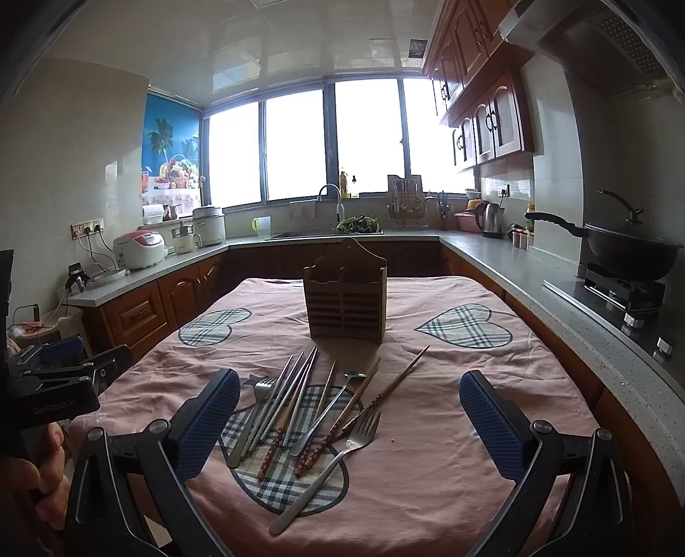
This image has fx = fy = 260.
Prompt: If a person looks straight into the lens, is the spoon seen at column 296, row 449 on their right side relative to the rice cooker seen at column 141, row 248?
Response: no

Prompt: Suppose the rice cooker seen at column 141, row 248 was accidentally set down in the spoon seen at column 296, row 449's spot. To return it, should it go right or left in this view?
Response: left

Prompt: If a robot cleared objects in order of distance from the camera, farthest first, would the rice cooker seen at column 141, row 248 be cleared before the spoon seen at column 296, row 449?
Response: yes

Prompt: Scanning the photo from top to bottom, do you reach the rice cooker seen at column 141, row 248 before the spoon seen at column 296, row 449?
Response: yes

